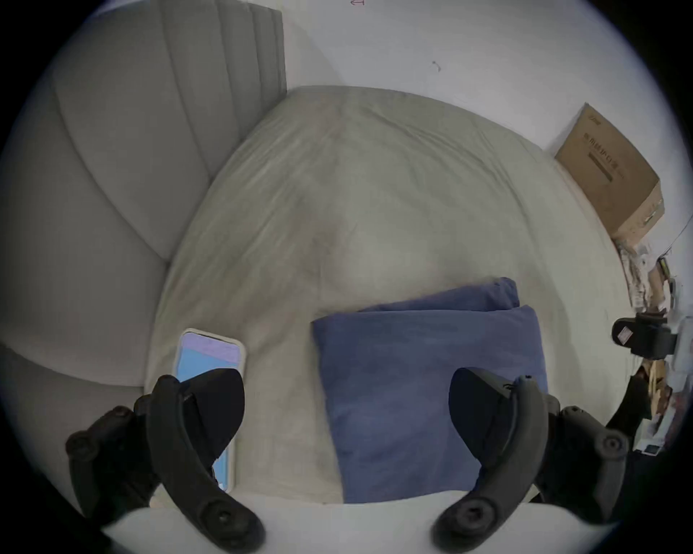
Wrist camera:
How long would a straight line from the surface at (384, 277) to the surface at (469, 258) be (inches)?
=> 4.6 in.
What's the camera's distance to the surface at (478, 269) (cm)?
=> 21.5 cm.
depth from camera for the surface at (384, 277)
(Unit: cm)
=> 20.4 cm.
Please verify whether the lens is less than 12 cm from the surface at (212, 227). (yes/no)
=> No.
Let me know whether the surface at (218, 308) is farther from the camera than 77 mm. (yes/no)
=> Yes.
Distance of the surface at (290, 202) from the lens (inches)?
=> 9.5 in.
